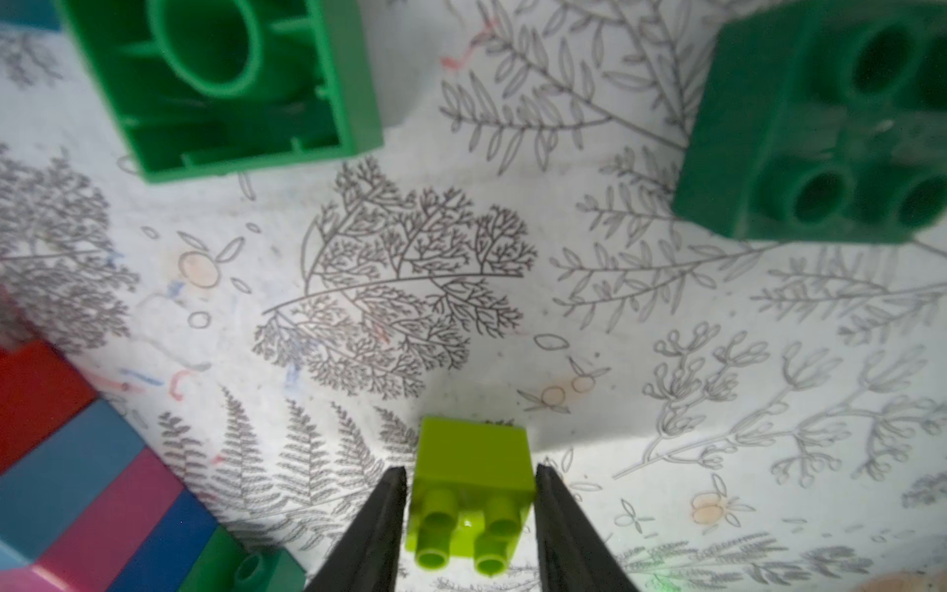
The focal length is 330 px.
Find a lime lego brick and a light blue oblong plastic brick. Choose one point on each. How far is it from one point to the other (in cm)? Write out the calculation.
Lime lego brick: pixel (475, 484), depth ≈ 8.4 cm
Light blue oblong plastic brick: pixel (90, 467), depth ≈ 9.0 cm
Gap across the image ≈ 10.5 cm
Depth gap = 9.0 - 8.4 = 0.6 cm
Distance = √(gap across the image² + depth gap²) = √(10.5² + 0.6²) = 10.5 cm
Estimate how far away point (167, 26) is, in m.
0.042
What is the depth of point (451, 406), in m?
0.097
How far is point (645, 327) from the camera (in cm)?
8.6
